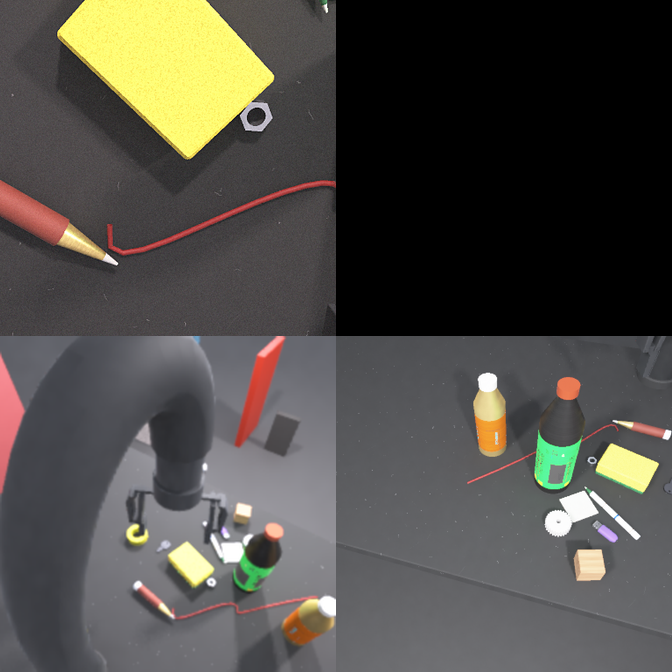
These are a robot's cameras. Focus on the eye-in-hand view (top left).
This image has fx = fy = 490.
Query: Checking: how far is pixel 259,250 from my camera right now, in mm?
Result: Somewhere near 320 mm.
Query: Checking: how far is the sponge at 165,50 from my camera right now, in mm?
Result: Somewhere near 242 mm.
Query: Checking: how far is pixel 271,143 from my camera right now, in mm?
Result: Somewhere near 296 mm.
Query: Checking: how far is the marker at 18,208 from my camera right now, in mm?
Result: Somewhere near 273 mm.
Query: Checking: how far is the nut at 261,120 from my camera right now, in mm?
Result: Somewhere near 285 mm.
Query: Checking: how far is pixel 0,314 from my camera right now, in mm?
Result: Somewhere near 315 mm.
